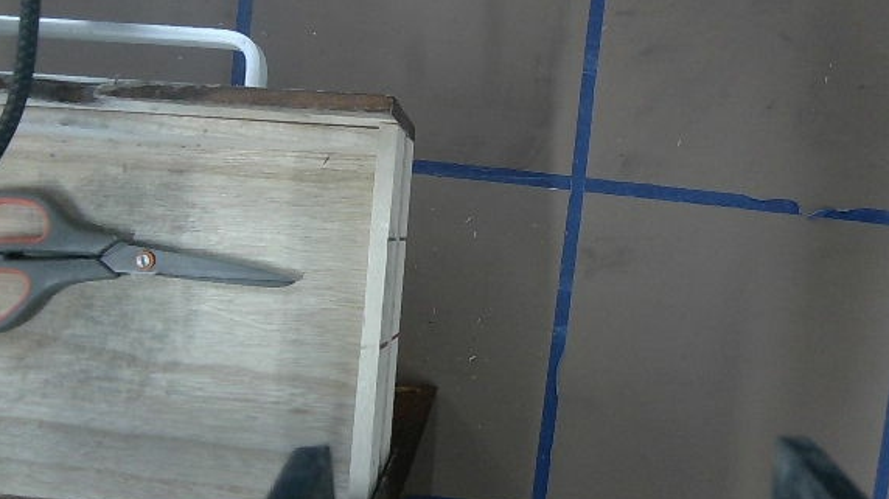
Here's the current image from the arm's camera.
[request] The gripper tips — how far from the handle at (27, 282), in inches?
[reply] 13.9
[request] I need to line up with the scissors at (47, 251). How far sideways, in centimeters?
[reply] 25.4 to the left
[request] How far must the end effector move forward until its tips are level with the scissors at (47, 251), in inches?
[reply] 8.9
